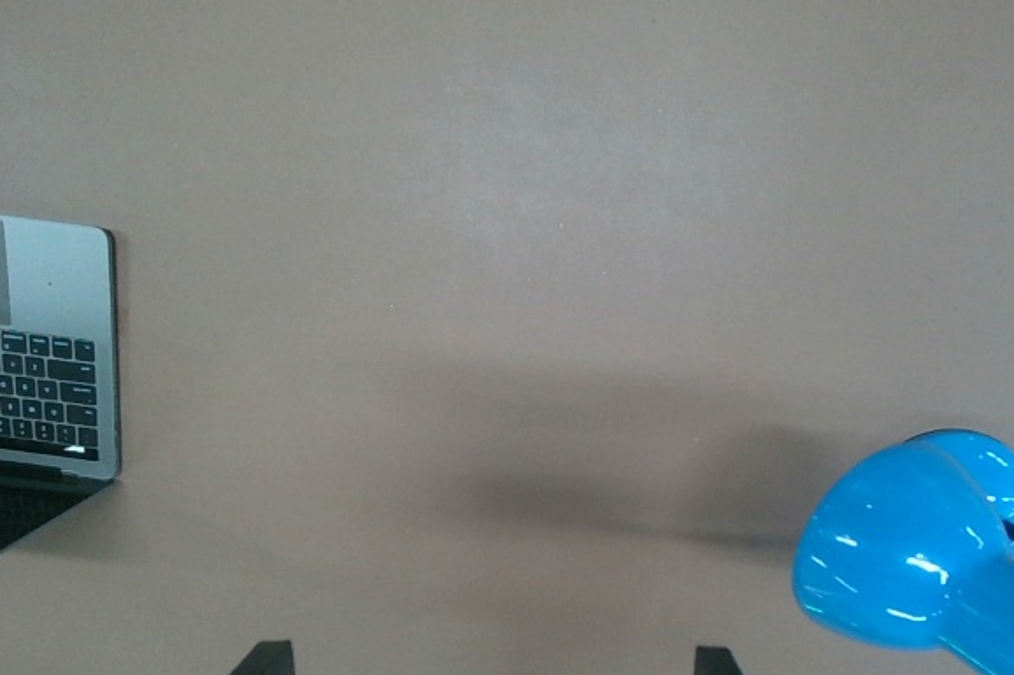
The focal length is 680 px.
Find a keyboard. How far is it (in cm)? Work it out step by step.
Position in the image: (37, 376)
Opposite edges: (40, 333), (40, 453)
Apparent span = 453 - 333 = 120 px
True span: about 10.3 cm
Distance = focal length * true span / apparent span = 680 * 10.3 / 120 = 58.4 cm
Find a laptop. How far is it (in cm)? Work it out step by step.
Position in the image: (48, 305)
Opposite edges: (50, 223), (50, 519)
Apparent span = 519 - 223 = 296 px
True span: about 23.3 cm
Distance = focal length * true span / apparent span = 680 * 23.3 / 296 = 53.5 cm
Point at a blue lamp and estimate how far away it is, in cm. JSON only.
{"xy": [911, 547], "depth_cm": 31.8}
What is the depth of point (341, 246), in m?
0.531
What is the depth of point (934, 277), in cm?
51.6
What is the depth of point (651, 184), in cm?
51.0
